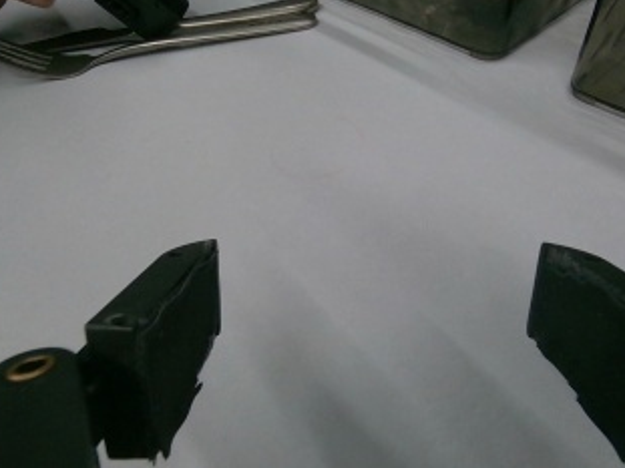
**Question:** For this image, determine the depth of point (605, 264).
**Answer:** About 7.9 centimeters

**Question:** Pick the nearer of point (210, 392) and point (155, 115).
**Answer:** Point (210, 392)

**Question:** Let me know the depth of point (431, 37).
**Answer:** About 22.0 centimeters

